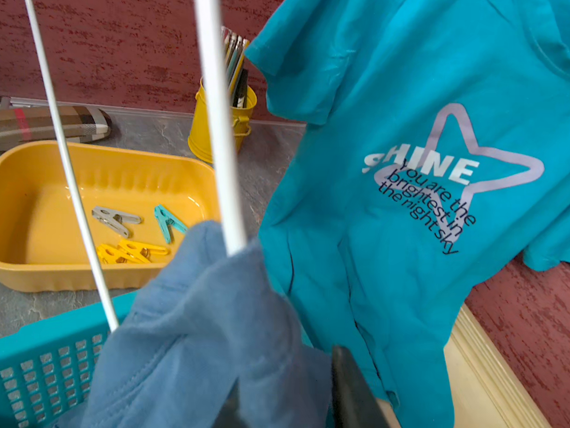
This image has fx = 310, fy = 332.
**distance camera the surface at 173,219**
0.438 m, roughly.

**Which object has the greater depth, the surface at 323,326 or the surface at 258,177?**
That would be the surface at 258,177.

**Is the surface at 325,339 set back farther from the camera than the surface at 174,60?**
No

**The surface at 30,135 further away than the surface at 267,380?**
Yes

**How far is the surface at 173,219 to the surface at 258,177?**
Roughly 0.187 m.

